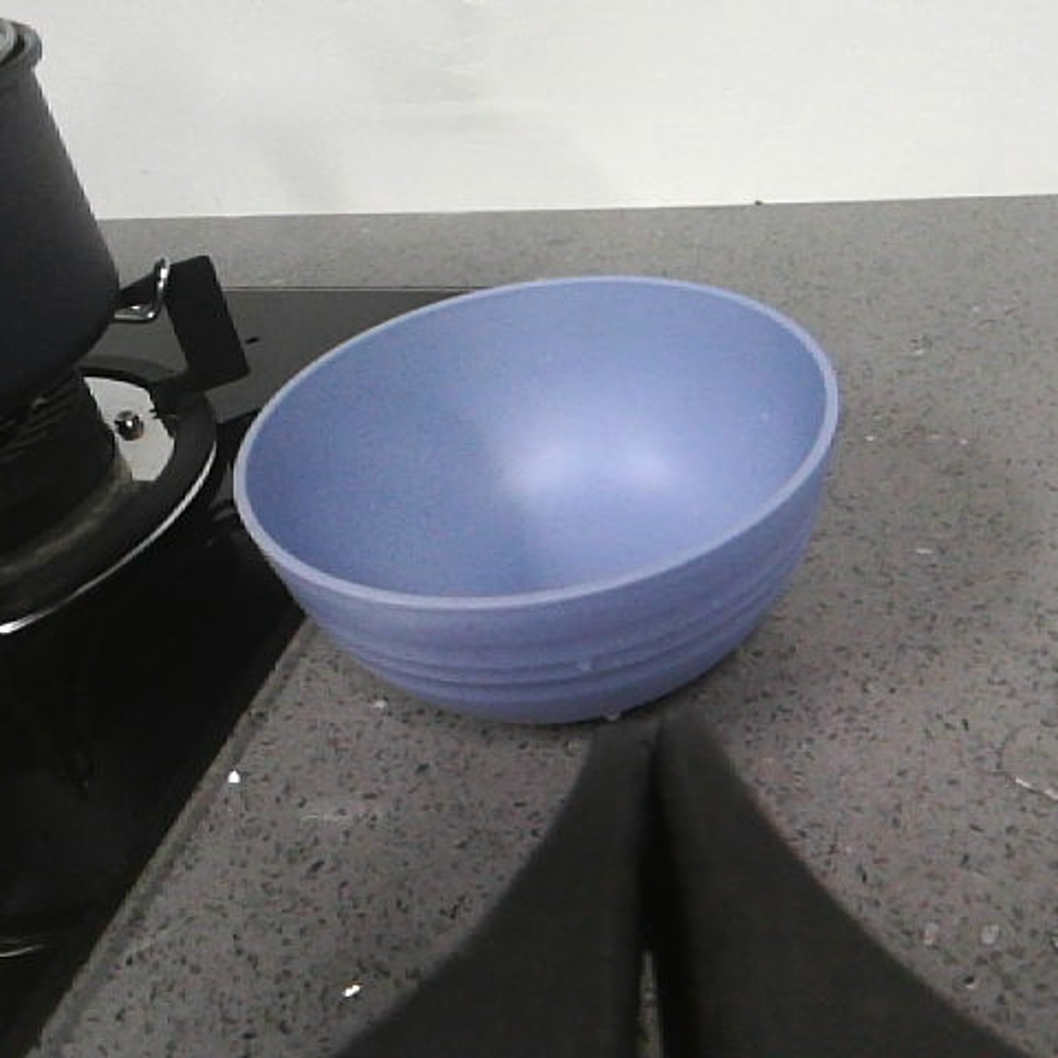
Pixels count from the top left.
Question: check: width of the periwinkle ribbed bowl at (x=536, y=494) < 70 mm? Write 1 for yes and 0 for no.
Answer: 0

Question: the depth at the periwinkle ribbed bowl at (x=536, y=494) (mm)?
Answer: Close to 338 mm.

